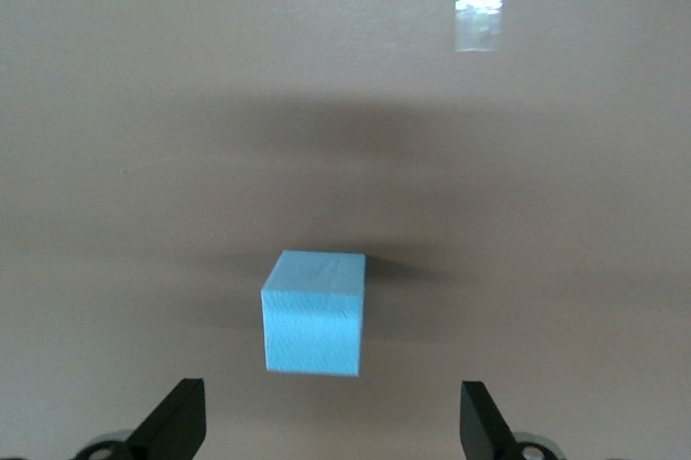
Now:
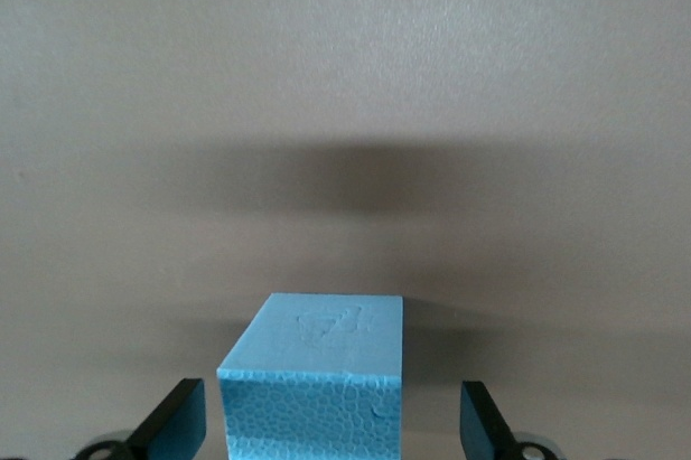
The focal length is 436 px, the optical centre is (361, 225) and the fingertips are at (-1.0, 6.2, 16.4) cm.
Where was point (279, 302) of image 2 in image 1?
[289, 256]
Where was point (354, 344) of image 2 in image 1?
[335, 279]
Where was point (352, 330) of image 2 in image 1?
[334, 272]
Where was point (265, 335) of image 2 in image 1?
[284, 274]
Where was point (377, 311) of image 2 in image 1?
[349, 262]
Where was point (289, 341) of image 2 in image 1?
[298, 278]
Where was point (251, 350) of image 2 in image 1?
[277, 282]
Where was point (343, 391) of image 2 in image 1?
[328, 303]
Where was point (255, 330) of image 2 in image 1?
[277, 272]
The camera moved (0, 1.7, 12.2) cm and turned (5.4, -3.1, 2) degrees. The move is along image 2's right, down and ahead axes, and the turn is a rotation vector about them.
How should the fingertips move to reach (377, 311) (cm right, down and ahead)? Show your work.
Match in image 1: (349, 262)
Lens distortion: small, but the point shifts too little to triangulate reliably
Depth by eye ≈ 17.6 cm
Right of the camera = (x - centre x) * depth / focal length = (377 - 361) * 17.6 / 436 = 0.6 cm
Down from the camera = (y - centre y) * depth / focal length = (311 - 225) * 17.6 / 436 = 3.5 cm
From the fingertips = (right, down, depth) - fingertips = (0.6, 3.5, 17.6) - (-1.0, 6.2, 16.4) = (1.6, -2.7, 1.2) cm
Between the fingers? no
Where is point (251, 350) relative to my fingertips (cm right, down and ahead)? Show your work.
Match in image 1: (277, 282)
Lens distortion: small
Corrected for the turn = (277, 282) rotated by (-5.4, 3.1, -2) degrees = (303, 326)
Parallax in x = 303 - 251 = 52 px
Pixels from centre = 303 - 361 = -58 px
Depth = (focal length * move right - pixels from centre * move ahead) / parallax = (436 * 0 - (-58) * 12.2) / 52 = (0 - (-707.6)) / 52 = 707.6 / 52 = 13.6 cm
Right of the camera = (x - centre x) * depth / focal length = (251 - 361) * 13.6 / 436 = -3.4 cm
Down from the camera = (y - centre y) * depth / focal length = (350 - 225) * 13.6 / 436 = 3.9 cm
From the fingertips = (right, down, depth) - fingertips = (-3.4, 3.9, 13.6) - (-1.0, 6.2, 16.4) = (-2.4, -2.3, -2.8) cm
Between the fingers? no
